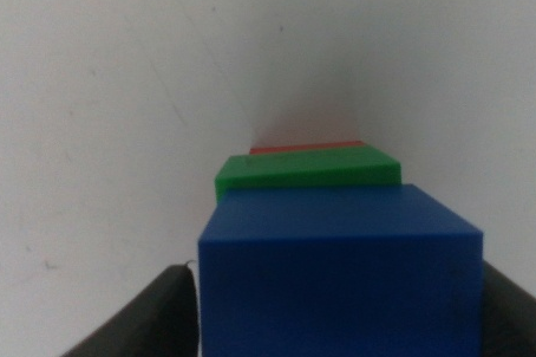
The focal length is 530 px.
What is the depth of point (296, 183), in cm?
16.1
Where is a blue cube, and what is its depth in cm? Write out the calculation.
Position in the image: (342, 266)
Endpoints: (200, 280), (482, 280)
Size in the image = 482 - 200 = 282 px
Physical size: about 5.2 cm
Distance from the camera = focal length * physical size / size in the image = 530 * 5.2 / 282 = 9.8 cm
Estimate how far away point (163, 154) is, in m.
0.23
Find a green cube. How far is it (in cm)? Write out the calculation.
Position in the image: (358, 166)
Endpoints: (217, 178), (399, 163)
Size in the image = sqrt((399 - 217)^2 + (178 - 163)^2) = 183 px
Physical size: about 6.1 cm
Distance from the camera = focal length * physical size / size in the image = 530 * 6.1 / 183 = 17.7 cm
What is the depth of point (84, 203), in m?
0.23
